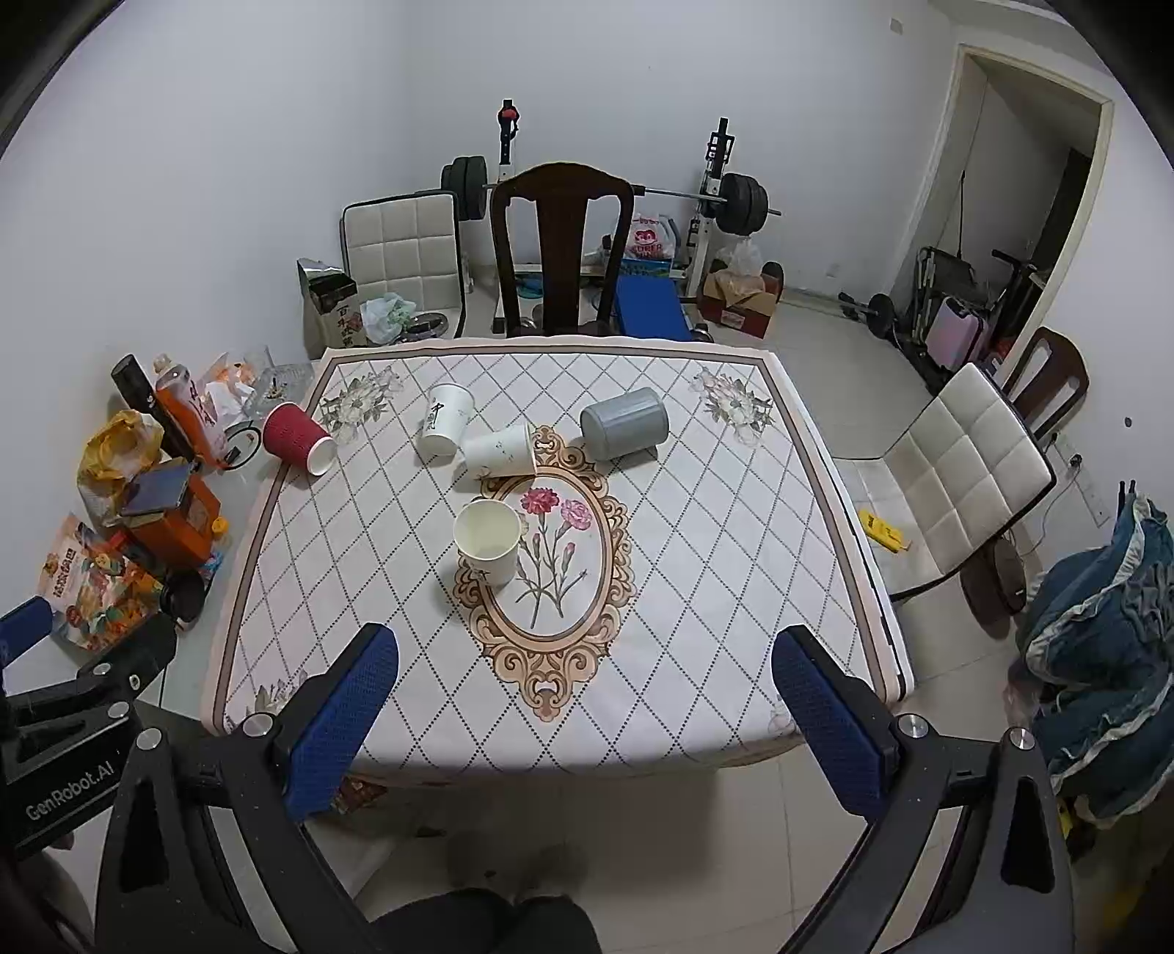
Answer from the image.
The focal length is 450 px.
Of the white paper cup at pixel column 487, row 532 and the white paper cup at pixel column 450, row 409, the white paper cup at pixel column 450, row 409 is less tall.
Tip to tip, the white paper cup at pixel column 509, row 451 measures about 3.7 in.
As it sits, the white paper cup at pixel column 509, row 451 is 2.8 in tall.
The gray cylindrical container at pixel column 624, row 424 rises 3.2 in from the table.
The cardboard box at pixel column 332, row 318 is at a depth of 41.6 in.
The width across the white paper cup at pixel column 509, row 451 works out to 2.3 in.
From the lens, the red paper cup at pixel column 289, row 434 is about 22.0 in away.
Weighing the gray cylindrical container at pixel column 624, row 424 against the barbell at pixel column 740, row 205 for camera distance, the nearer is the gray cylindrical container.
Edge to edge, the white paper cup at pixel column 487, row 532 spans 2.7 in.
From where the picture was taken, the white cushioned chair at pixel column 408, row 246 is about 50.0 in away.
